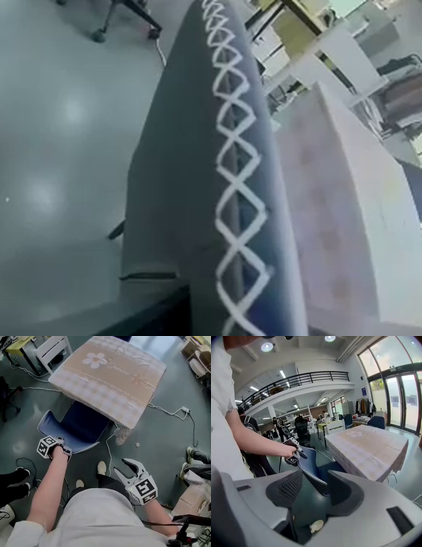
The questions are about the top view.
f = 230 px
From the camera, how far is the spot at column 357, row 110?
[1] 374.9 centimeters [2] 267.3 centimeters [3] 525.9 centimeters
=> [2]
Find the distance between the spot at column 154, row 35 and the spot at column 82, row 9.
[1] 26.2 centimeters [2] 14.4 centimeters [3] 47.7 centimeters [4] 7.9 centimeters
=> [3]
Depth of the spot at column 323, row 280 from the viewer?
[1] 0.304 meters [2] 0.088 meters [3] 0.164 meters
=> [1]
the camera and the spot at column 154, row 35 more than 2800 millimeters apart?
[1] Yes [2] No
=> [2]
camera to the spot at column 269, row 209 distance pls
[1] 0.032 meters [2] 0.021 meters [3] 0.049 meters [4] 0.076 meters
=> [4]
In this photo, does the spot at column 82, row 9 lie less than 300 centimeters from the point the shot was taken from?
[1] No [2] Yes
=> [2]
